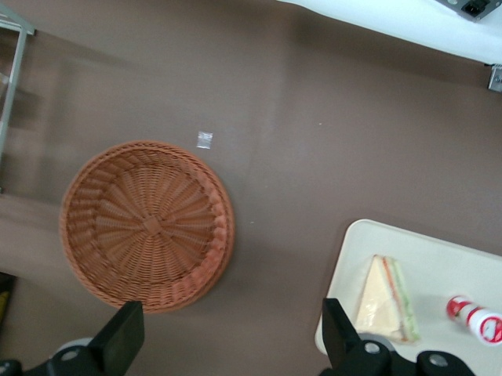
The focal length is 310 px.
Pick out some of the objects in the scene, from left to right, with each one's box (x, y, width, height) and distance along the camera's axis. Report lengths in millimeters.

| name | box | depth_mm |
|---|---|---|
| round wicker basket | [60, 141, 175, 172] | 555 |
| white tray | [327, 219, 175, 157] | 570 |
| wrapped sandwich | [355, 255, 65, 88] | 567 |
| red and white bottle | [446, 295, 56, 51] | 488 |

